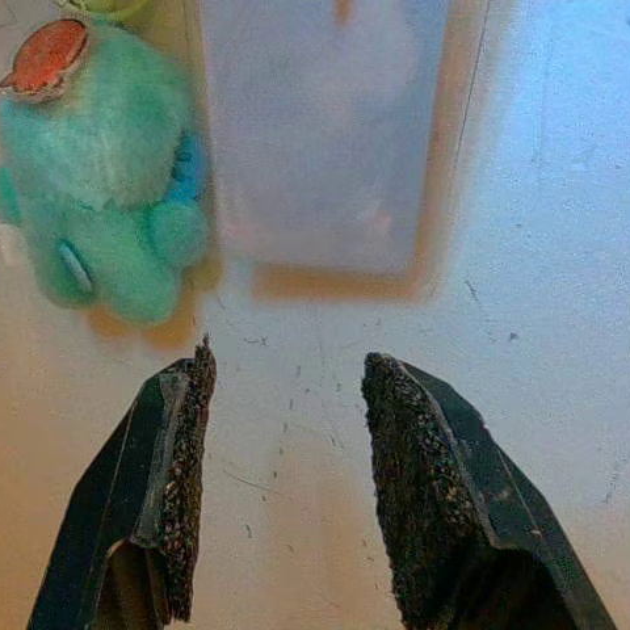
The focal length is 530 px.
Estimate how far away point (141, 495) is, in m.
0.073
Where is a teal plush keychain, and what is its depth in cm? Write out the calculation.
Pixel: (108, 209)
Edges: (3, 162), (204, 162)
Size in the image = 204 - 3 = 201 px
Actual size ~ 5.8 cm
Distance from the camera = focal length * actual size / size in the image = 530 * 5.8 / 201 = 15.3 cm
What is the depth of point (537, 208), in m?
0.122
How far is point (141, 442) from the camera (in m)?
0.081
